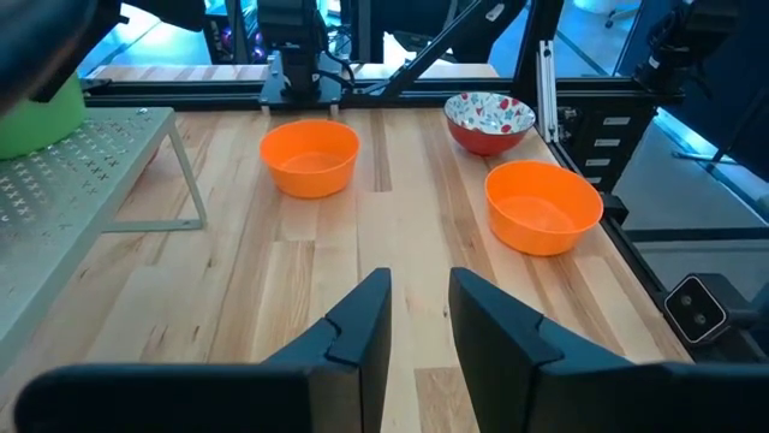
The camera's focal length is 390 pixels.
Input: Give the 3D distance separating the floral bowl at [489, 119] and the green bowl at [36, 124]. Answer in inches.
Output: 19.7 in
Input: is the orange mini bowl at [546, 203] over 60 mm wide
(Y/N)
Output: Y
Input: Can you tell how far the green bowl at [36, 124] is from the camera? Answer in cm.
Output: 26.9 cm
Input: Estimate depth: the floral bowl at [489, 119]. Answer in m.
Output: 0.567 m
